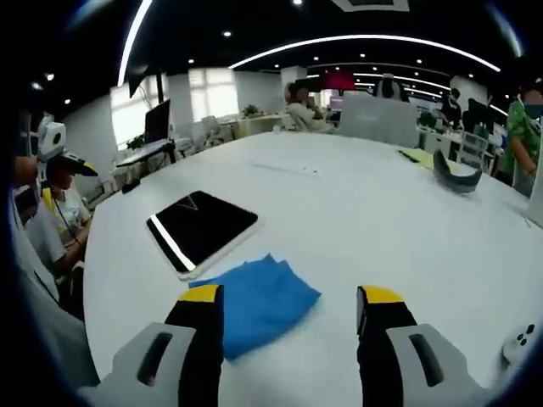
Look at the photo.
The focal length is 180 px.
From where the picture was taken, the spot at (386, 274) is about 7.0in away.
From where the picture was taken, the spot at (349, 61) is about 164.1in away.
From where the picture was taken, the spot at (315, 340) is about 5.0in away.
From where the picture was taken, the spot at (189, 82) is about 143.8in away.
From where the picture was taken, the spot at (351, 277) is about 7.2in away.
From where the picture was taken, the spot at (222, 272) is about 8.1in away.
